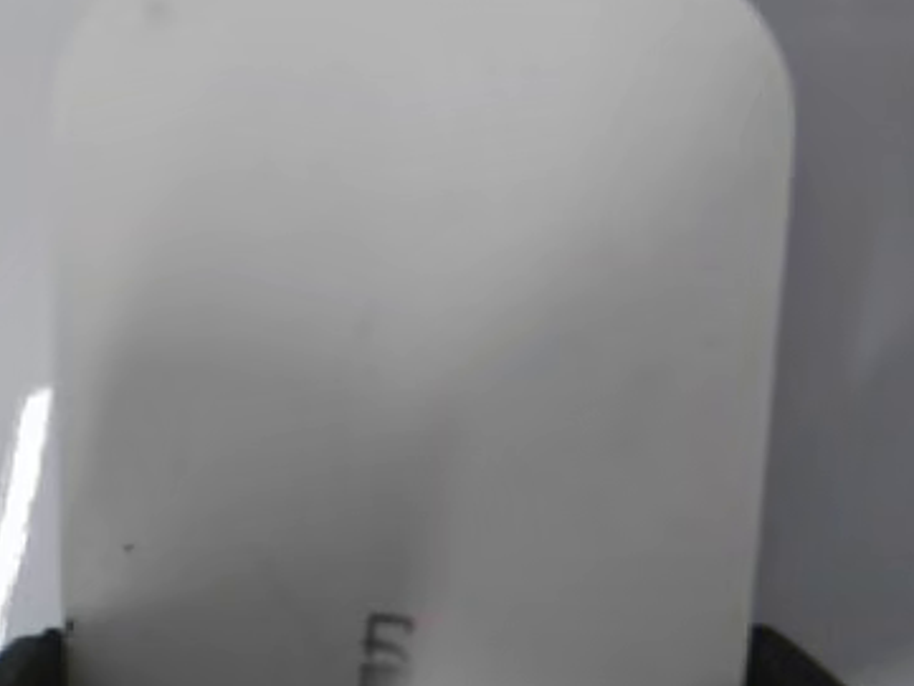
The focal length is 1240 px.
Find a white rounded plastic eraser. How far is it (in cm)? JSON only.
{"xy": [424, 211], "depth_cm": 10.0}
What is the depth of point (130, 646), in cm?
11.0
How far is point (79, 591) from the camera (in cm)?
11.0
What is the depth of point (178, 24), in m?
0.099
